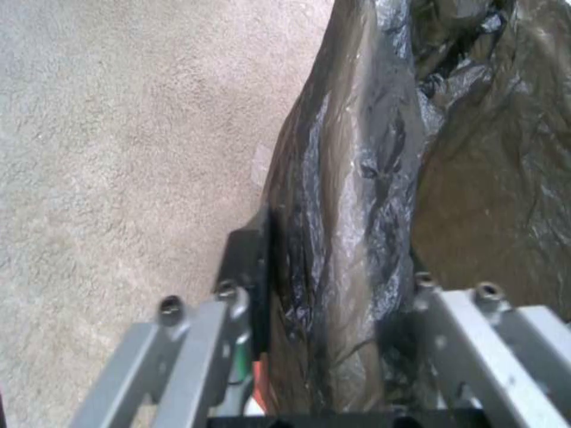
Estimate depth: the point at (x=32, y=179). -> Somewhere near 9.4 in.
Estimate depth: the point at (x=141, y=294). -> Somewhere near 9.9 in.
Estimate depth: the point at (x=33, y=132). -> Somewhere near 9.7 in.
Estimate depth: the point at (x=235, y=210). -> Somewhere near 12.2 in.
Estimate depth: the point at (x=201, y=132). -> Somewhere near 12.4 in.
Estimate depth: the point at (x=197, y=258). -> Somewhere near 11.0 in.
